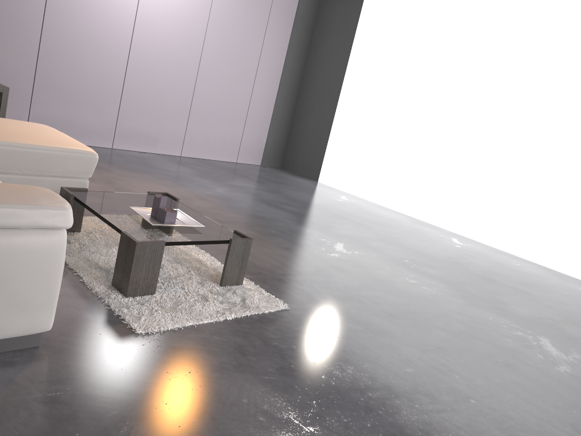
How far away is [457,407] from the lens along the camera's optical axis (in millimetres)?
2068

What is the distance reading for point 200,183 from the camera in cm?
540

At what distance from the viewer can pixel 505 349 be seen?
2824 millimetres

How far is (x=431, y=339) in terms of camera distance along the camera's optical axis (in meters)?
2.71

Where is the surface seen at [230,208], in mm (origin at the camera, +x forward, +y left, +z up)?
(4590, 547, -141)

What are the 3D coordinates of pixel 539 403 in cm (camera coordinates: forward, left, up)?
(227, -113, -95)

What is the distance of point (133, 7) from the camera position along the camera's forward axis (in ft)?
19.4

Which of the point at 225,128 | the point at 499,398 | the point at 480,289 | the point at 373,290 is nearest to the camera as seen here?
the point at 499,398

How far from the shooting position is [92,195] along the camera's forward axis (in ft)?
9.41

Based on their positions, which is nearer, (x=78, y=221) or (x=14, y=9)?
(x=78, y=221)

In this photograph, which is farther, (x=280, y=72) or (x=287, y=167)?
(x=287, y=167)

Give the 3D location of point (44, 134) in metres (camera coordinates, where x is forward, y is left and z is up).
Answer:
(3.61, 1.77, 0.42)

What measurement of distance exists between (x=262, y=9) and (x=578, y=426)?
252 inches

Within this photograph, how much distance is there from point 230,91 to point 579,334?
531cm

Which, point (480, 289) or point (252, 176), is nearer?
point (480, 289)

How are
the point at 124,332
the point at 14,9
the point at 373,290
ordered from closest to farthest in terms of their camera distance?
the point at 124,332 < the point at 373,290 < the point at 14,9

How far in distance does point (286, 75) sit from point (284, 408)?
6639 mm

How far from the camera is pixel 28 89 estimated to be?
5375 millimetres

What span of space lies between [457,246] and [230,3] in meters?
4.30

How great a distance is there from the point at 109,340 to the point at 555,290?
13.2ft

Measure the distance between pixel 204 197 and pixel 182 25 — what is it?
278cm

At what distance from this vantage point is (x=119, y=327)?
205cm

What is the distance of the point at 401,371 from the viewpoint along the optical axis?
2261 millimetres
